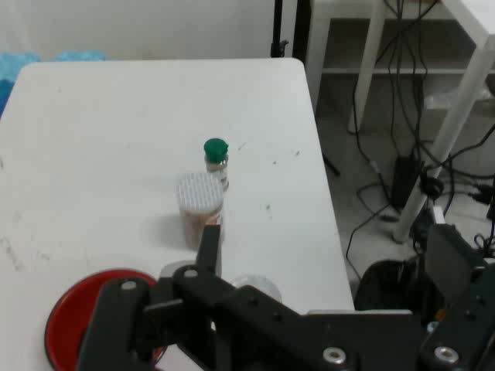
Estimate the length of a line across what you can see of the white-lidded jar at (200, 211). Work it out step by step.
Actual size ≈ 5.9 cm
Opposite edges: (179, 211), (222, 211)
Size in pixels = 222 − 179 = 43 px
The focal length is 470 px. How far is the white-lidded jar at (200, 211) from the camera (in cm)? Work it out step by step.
Depth = focal length × actual size ÷ size in pixels = 470 × 5.9 ÷ 43 = 64.5 cm
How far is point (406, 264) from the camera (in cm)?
108.8
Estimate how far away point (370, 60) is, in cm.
141.5
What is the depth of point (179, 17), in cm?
117.5
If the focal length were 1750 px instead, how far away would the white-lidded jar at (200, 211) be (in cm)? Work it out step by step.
Depth = focal length × actual size ÷ size in pixels = 1750 × 5.9 ÷ 43 = 240.1 cm
